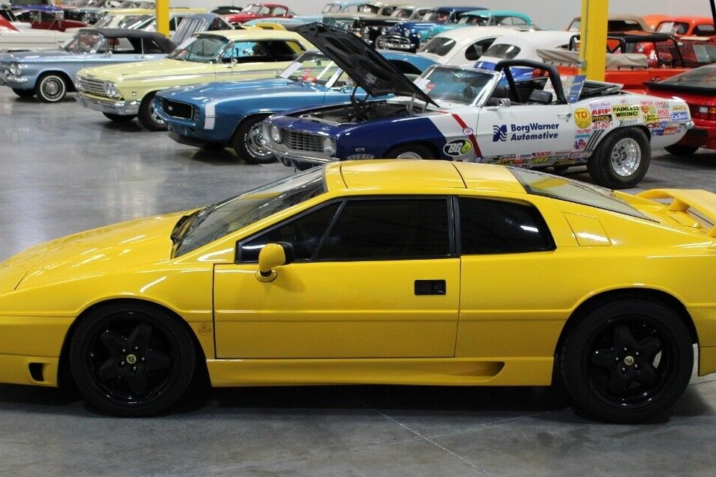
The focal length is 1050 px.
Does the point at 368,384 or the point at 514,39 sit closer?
the point at 368,384

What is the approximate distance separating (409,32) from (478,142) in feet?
50.4

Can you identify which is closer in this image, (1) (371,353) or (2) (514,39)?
(1) (371,353)

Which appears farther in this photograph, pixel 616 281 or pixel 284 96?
pixel 284 96

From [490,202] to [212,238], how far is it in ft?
4.60

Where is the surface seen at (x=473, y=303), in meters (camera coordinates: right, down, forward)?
(0.55, 0.31, 5.02)

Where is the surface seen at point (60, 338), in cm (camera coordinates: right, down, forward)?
(-142, 48, 505)

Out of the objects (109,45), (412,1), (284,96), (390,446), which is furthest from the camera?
(412,1)

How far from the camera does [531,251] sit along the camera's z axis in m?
5.13

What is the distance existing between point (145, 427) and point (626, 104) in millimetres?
8495

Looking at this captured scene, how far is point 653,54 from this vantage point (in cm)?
1789

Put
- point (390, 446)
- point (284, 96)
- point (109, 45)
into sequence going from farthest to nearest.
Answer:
point (109, 45), point (284, 96), point (390, 446)

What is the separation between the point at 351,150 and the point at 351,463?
6.22 m

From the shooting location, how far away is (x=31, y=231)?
9.36 metres

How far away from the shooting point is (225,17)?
1226 inches

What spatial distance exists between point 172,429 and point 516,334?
1.71m

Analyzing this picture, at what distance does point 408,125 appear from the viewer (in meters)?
10.8

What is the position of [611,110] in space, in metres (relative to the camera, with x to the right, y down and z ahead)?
(2.87, -1.44, 11.94)

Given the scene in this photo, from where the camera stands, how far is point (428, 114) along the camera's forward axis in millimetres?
11006

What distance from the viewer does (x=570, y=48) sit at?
19766 mm

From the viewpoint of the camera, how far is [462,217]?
518cm

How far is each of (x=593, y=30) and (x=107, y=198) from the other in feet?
23.0

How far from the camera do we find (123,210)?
1045 centimetres
